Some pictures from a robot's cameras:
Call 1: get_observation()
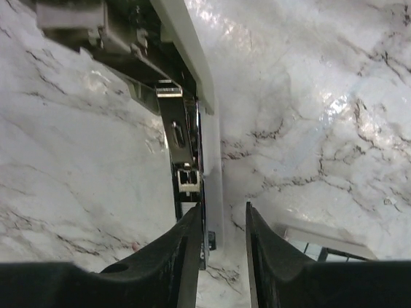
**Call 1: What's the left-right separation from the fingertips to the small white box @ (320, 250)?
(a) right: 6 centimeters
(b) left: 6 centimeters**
a

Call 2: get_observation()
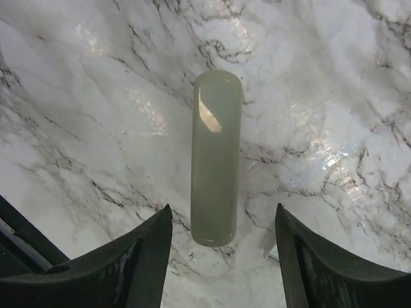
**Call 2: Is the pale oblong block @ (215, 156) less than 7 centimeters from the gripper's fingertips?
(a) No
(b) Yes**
b

